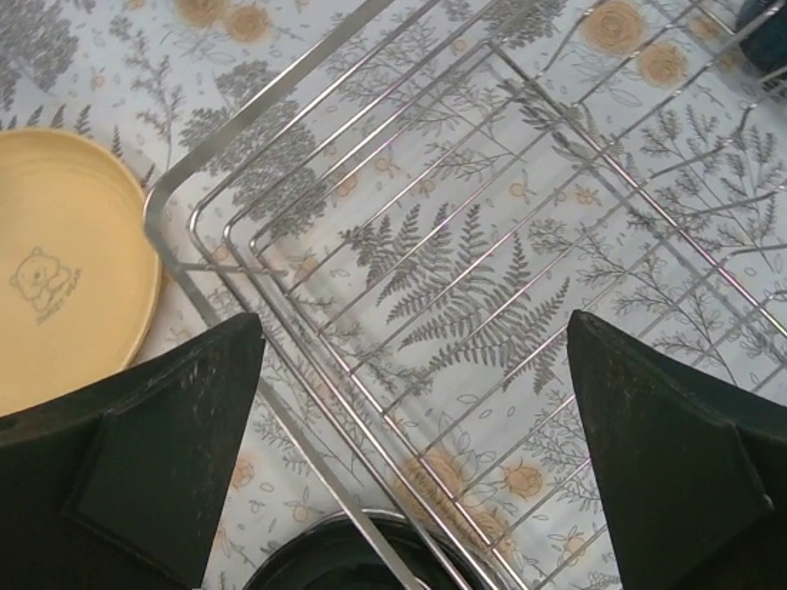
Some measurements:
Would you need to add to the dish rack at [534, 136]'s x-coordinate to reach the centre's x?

no

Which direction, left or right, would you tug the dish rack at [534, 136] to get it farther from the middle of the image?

right

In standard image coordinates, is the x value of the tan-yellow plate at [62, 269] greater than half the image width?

no

